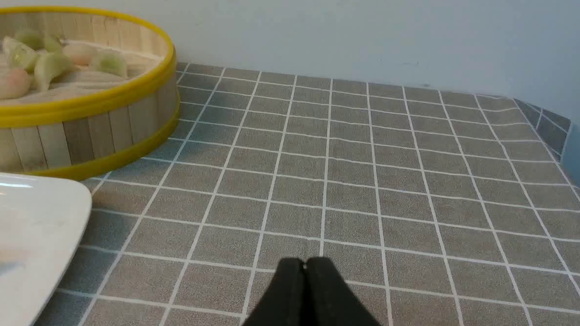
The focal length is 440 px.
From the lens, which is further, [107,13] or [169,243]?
[107,13]

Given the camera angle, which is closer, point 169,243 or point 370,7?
point 169,243

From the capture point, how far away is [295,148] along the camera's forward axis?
44.6cm

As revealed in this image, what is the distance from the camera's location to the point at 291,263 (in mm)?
111

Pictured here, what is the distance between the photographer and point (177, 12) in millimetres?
568

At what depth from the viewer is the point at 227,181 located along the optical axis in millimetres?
390

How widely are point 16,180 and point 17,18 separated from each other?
0.27 metres

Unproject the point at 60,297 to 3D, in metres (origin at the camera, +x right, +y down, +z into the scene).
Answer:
(-0.143, 0.084, 0.276)

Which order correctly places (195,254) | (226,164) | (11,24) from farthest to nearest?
(11,24), (226,164), (195,254)

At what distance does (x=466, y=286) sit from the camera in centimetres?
31.2

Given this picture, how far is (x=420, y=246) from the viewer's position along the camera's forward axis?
343 mm

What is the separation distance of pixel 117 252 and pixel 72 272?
0.100 feet

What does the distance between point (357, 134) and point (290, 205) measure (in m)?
0.15

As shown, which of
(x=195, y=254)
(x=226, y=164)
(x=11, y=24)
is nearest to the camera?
(x=195, y=254)

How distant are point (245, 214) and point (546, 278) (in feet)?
0.76

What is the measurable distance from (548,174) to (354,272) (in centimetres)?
25.8

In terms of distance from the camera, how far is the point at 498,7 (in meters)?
0.53

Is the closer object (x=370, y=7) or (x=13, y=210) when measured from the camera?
(x=13, y=210)

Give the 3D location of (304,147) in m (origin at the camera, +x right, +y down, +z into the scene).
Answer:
(0.015, -0.015, 0.450)

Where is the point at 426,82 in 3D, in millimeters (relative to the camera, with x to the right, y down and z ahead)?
(181, -107, 592)

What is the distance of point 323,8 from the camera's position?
1.799ft

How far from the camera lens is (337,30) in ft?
1.84

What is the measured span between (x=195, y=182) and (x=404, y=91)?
322 mm
